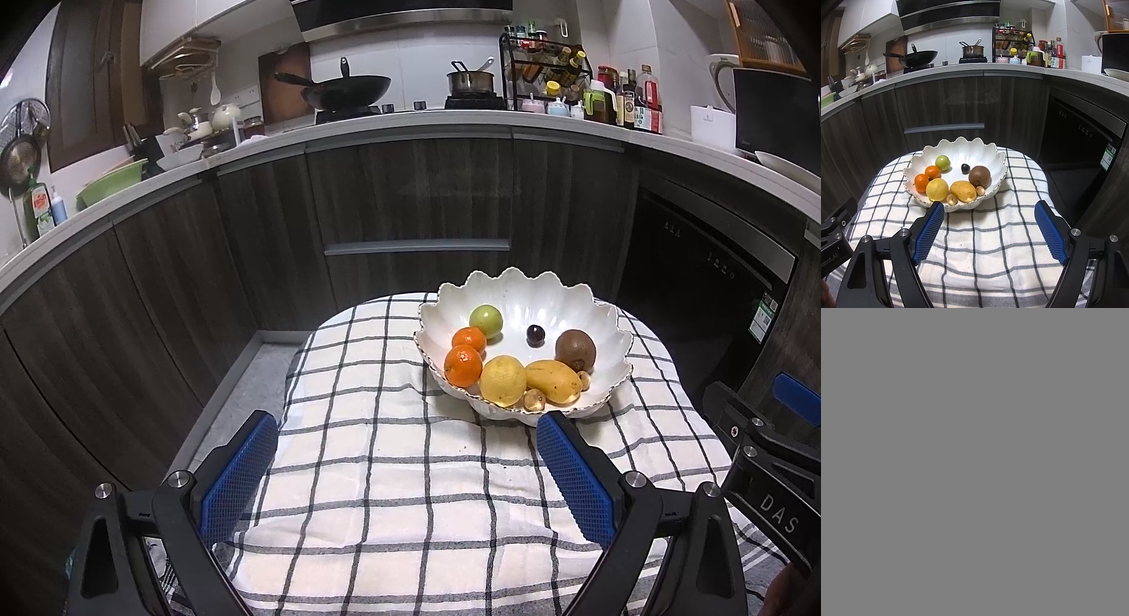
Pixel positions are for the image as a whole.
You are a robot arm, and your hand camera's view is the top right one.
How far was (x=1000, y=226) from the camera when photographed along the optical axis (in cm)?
29.3

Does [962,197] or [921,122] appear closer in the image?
[962,197]

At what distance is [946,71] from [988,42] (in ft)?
2.343

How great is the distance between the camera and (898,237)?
6.7cm

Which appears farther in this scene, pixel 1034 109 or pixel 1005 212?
pixel 1034 109

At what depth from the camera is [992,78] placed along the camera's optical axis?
2.569 ft

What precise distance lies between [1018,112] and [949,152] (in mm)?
590

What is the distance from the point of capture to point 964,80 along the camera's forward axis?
80.1 cm

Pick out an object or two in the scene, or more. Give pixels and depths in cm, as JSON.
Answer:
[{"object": "lemon", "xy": [937, 189], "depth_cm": 33.5}, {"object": "yellow mango", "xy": [963, 191], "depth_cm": 34.0}, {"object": "brown kiwi", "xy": [980, 176], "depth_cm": 36.5}, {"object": "dark cherry", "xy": [964, 168], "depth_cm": 43.7}, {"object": "green fruit", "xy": [942, 162], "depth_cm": 44.1}, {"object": "white scalloped bowl", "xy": [963, 148], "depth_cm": 51.0}]

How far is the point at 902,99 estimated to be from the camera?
2.828ft

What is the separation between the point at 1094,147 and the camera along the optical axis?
0.397 meters

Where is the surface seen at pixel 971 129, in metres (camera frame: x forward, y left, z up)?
(0.973, 0.026, 0.161)

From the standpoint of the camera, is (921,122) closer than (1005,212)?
No

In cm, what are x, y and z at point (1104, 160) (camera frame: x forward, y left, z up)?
(34.6, -42.6, -1.3)

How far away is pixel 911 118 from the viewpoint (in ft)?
3.084

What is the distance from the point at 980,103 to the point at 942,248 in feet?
2.648

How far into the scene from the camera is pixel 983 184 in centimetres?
36.7

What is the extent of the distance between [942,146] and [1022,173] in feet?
0.927
